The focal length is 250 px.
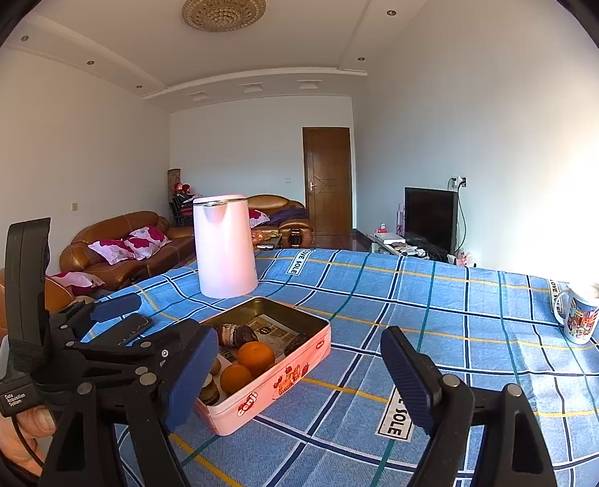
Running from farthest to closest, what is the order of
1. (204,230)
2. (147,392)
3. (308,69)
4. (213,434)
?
1. (308,69)
2. (204,230)
3. (213,434)
4. (147,392)

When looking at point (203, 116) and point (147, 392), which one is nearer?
point (147, 392)

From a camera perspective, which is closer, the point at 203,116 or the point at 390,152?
the point at 390,152

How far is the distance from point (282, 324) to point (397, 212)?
2.690 m

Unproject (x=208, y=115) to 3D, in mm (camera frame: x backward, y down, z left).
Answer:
(-3979, -2443, 1706)

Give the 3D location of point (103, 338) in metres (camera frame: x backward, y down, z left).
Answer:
(-0.309, 0.160, 0.349)

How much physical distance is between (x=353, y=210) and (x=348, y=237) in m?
0.566

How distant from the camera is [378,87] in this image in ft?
8.996

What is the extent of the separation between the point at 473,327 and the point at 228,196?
1.702 feet

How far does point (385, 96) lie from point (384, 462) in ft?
11.127

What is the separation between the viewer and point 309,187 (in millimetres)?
4476

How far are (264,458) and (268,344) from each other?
0.190 m

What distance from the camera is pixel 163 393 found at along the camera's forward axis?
0.064m

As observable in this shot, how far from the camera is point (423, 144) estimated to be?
1.962 m

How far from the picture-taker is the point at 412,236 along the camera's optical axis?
205.6 centimetres

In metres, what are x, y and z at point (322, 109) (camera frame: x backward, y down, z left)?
(-4.128, -2.529, -0.438)

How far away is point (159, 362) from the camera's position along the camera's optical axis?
108 mm

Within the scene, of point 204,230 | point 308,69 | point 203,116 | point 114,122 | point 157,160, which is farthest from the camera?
point 203,116

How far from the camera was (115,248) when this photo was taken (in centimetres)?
188.3

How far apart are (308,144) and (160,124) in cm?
281.6

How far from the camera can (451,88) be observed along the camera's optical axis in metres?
1.335

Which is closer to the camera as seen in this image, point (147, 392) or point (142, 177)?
point (147, 392)

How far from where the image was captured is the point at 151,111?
131.00 inches
